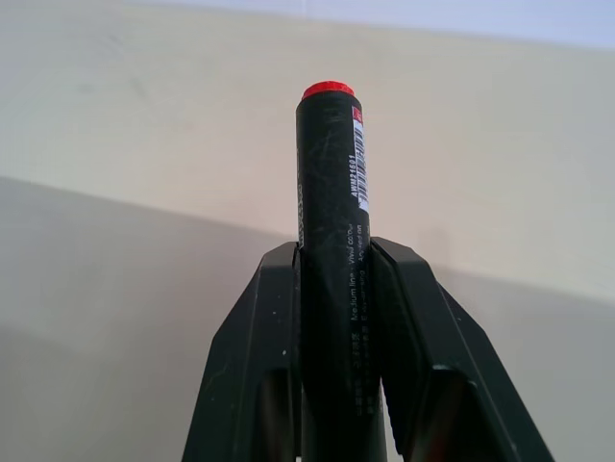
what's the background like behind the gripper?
It's a plain, blurry, pale beige surface with a shadowed area across the lower part.
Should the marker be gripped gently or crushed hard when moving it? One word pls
Gently
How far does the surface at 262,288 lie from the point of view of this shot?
6.8cm
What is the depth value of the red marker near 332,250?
8.2cm
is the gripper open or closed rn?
Closed around an object
